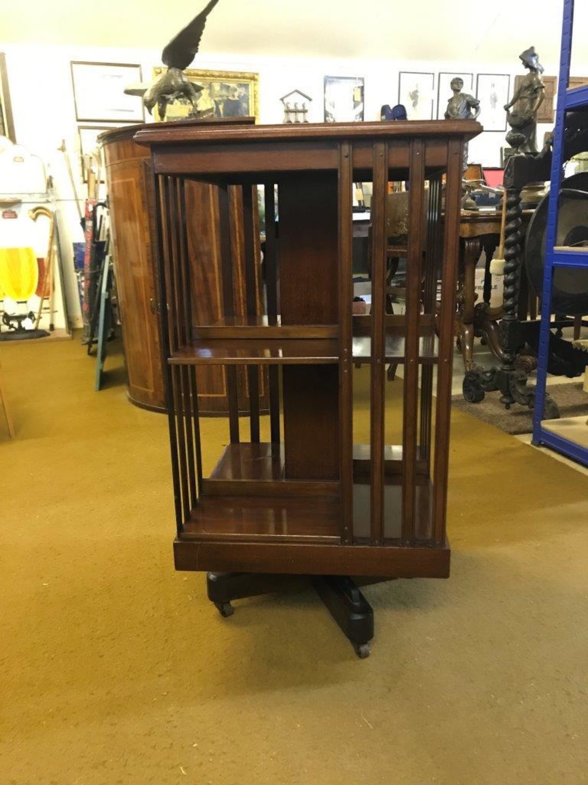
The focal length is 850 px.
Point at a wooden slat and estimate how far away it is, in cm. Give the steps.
Position in the image: (445, 333)
Edge pixels: (436, 544), (455, 139)
Size in the image = sqrt((455 - 436)^2 + (544 - 139)^2) = 405 px
True size ≈ 60.7 cm
Depth = focal length * true size / size in the image = 850 * 60.7 / 405 = 127.4 cm
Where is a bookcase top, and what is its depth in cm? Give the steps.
Position in the image: (306, 132)
Edge pixels: (134, 137), (482, 130)
Size in the image = sqrt((482 - 134)^2 + (137 - 130)^2) = 348 px
True size ≈ 49.7 cm
Depth = focal length * true size / size in the image = 850 * 49.7 / 348 = 121.4 cm
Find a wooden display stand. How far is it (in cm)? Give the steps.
Position in the image: (311, 356)
Edge pixels: (311, 125), (362, 654)
Size in the image = sqrt((362 - 311)^2 + (654 - 125)^2) = 531 px
True size ≈ 87.5 cm
Depth = focal length * true size / size in the image = 850 * 87.5 / 531 = 140.1 cm
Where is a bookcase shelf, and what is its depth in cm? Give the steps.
Position in the image: (257, 352)
Edge pixels: (169, 356), (337, 350)
Size in the image = sqrt((337 - 169)^2 + (356 - 350)^2) = 168 px
True size ≈ 26.7 cm
Depth = focal length * true size / size in the image = 850 * 26.7 / 168 = 135.1 cm
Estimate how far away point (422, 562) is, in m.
1.341
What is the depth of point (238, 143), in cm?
123.1
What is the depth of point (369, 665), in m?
1.386
